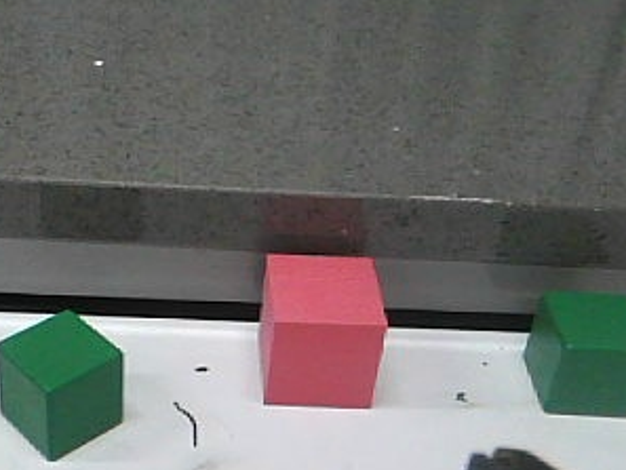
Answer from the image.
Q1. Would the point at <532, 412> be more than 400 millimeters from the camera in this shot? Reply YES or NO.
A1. YES

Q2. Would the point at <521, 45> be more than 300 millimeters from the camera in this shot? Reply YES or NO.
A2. YES

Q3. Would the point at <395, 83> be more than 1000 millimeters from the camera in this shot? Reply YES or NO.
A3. NO

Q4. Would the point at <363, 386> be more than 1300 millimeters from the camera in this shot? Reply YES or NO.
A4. NO

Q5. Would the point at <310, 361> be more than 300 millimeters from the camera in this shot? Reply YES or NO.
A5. YES

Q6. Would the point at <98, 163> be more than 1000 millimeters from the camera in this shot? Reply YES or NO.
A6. NO

